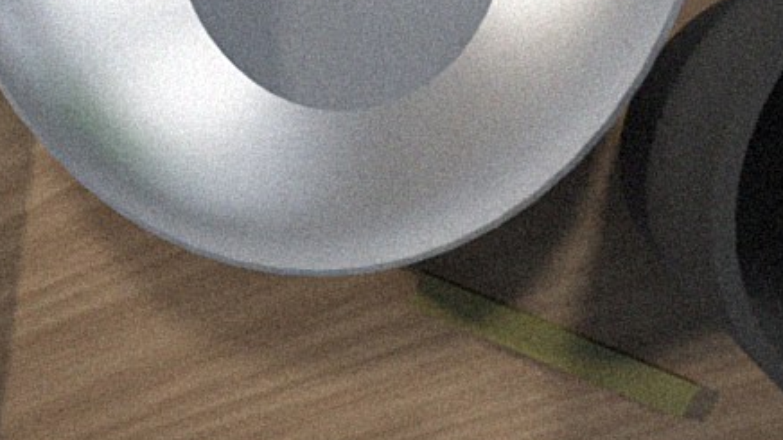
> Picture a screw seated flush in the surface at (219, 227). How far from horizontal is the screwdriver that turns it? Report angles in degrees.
33
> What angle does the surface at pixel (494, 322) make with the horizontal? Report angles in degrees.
0
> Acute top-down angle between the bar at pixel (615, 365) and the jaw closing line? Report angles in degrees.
21
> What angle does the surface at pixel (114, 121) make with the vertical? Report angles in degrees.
41
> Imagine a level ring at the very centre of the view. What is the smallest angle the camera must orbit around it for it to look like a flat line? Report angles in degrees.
74
